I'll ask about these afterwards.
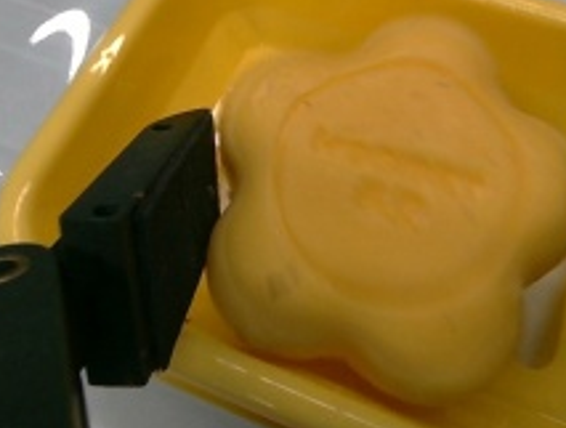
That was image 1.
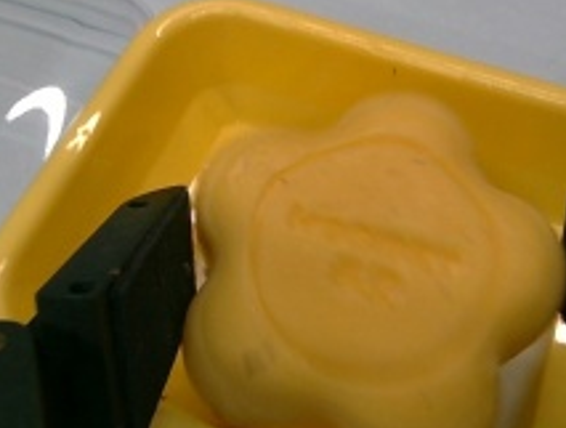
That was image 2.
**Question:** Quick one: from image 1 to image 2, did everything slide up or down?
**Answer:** Down.

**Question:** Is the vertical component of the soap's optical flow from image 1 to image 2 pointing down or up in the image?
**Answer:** Down.

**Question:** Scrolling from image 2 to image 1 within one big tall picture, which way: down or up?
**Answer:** Down.

